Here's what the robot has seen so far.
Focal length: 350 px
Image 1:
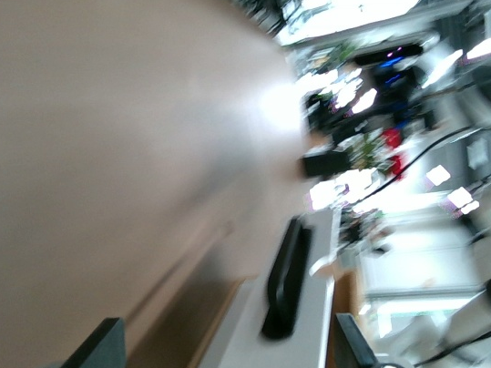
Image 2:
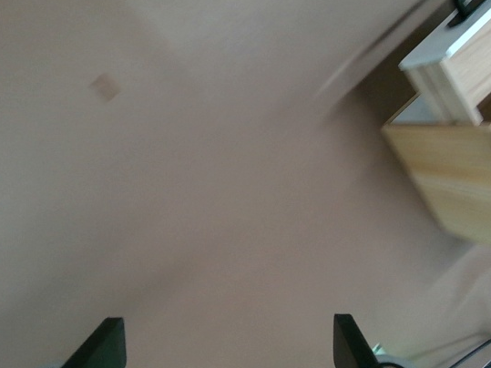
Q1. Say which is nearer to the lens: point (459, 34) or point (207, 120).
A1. Point (459, 34)

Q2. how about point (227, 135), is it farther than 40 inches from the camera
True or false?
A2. False

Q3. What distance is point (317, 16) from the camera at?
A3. ~20.5 inches

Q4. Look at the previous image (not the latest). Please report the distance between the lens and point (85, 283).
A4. ~12.0 inches

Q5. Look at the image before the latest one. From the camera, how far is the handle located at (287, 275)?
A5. ~13.8 inches

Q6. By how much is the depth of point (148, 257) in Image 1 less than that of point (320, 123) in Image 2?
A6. 6.4 inches

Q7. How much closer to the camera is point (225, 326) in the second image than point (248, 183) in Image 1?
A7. 6.2 inches

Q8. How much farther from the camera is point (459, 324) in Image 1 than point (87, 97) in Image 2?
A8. 11.7 inches

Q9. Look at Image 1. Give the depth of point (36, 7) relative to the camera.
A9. ~11.8 inches

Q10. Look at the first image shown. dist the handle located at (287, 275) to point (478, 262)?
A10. ~21.9 inches

